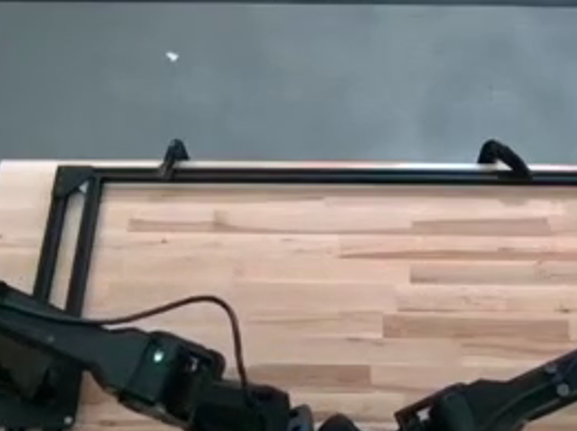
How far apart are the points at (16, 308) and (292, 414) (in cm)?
30.7
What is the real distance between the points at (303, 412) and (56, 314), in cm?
28.1
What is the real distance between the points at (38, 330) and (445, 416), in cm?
38.6
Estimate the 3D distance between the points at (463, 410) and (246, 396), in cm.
20.2
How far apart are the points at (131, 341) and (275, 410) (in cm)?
15.2
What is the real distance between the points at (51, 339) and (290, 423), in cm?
26.8
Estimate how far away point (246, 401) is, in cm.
65.7
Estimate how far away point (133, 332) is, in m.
0.672
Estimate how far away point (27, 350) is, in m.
0.899
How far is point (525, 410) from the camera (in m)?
0.651
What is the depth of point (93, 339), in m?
0.663
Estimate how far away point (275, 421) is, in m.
0.689
